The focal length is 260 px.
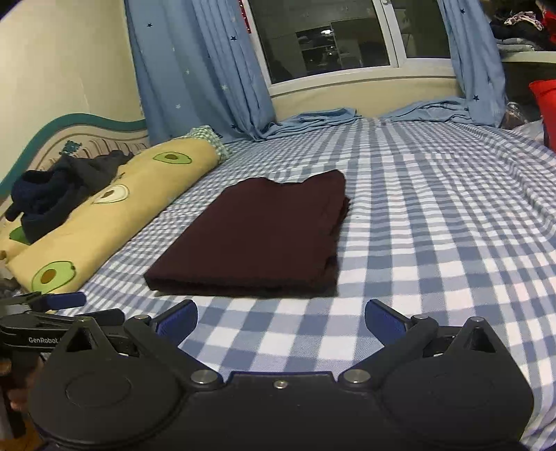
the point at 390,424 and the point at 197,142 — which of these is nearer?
the point at 390,424

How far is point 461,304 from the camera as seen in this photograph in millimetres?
221

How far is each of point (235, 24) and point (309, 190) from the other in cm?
129.6

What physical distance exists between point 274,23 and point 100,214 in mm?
1559

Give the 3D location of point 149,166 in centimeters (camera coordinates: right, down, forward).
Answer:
(-44.8, -24.8, 77.6)

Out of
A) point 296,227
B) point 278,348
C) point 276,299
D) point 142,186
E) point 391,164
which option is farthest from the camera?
point 142,186

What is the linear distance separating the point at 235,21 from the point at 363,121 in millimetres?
941

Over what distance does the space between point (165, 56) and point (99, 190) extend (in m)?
1.194

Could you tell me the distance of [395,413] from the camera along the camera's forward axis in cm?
4.1

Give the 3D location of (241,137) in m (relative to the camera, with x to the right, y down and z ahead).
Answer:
(-0.255, -0.637, 1.532)

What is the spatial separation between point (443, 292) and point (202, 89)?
1667 mm

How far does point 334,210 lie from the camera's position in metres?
0.396

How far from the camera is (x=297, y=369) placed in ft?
0.720

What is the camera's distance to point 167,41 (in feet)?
4.031

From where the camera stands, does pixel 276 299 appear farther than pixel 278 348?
Yes

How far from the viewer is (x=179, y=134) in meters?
1.622

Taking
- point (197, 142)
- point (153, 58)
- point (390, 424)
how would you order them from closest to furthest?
point (390, 424) → point (197, 142) → point (153, 58)

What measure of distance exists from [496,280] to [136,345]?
0.337 m

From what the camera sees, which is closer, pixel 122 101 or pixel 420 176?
pixel 420 176

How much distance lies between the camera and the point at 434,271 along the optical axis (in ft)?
0.903

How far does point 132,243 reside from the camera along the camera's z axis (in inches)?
22.98

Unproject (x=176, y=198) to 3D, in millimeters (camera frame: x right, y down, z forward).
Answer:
(-355, -138, 816)

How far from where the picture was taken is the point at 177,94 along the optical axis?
146.1 centimetres
